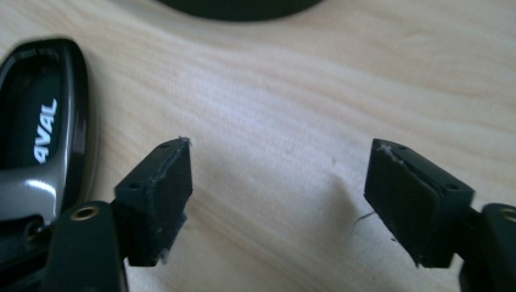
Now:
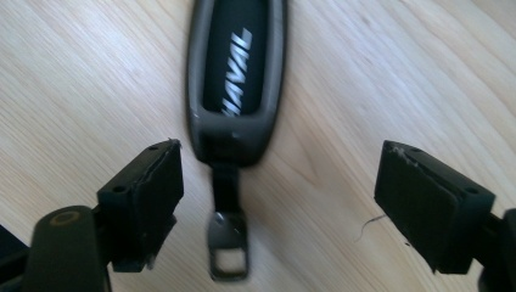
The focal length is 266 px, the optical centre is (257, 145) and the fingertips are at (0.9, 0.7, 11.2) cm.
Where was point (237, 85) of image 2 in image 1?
[45, 147]
